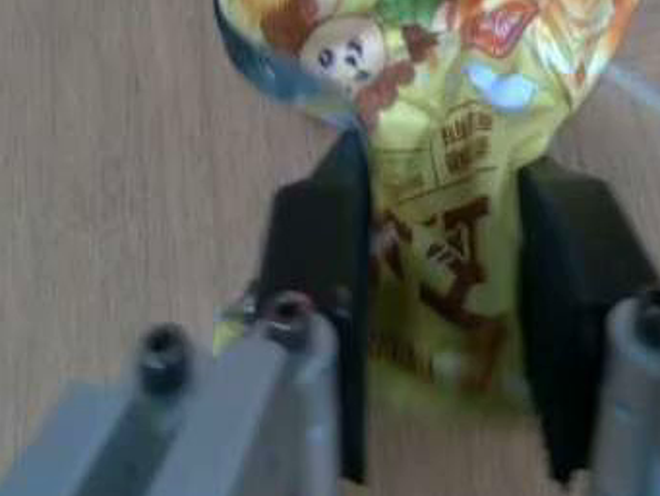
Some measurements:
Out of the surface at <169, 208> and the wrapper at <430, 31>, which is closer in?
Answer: the wrapper at <430, 31>
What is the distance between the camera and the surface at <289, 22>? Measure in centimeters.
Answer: 11.9cm
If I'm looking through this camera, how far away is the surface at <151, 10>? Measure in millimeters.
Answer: 163mm
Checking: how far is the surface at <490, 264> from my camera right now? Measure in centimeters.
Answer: 11.9cm
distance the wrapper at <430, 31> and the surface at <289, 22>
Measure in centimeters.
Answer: 2.7cm
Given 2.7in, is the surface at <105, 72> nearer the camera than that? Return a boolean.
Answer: false
